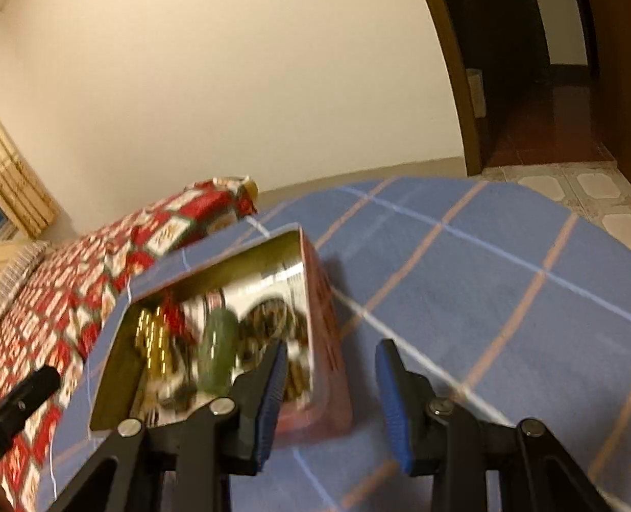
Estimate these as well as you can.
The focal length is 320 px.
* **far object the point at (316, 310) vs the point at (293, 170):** point at (293, 170)
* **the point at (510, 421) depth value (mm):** 117
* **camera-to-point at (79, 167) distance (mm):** 1847
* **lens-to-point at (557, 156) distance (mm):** 1125
